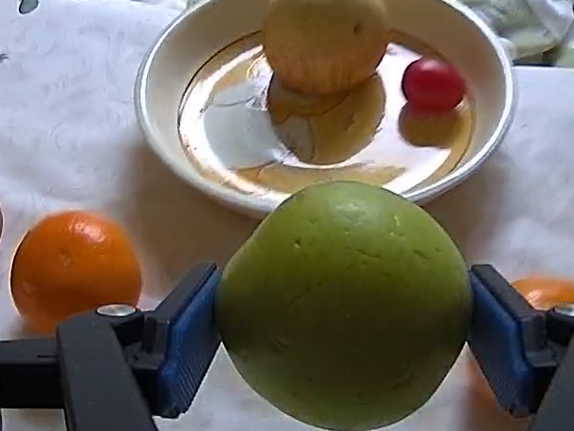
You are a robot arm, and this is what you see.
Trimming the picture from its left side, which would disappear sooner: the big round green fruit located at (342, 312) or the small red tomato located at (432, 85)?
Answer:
the big round green fruit
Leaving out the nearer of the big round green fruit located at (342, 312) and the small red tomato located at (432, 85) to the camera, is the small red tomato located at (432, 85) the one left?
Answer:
yes
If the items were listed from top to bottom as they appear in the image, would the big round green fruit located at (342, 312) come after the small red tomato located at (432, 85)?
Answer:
yes
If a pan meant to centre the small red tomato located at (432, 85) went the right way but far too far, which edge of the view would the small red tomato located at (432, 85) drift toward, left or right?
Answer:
left
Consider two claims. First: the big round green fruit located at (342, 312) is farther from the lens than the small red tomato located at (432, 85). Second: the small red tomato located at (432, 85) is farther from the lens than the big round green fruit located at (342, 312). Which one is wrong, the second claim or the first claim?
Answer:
the first claim
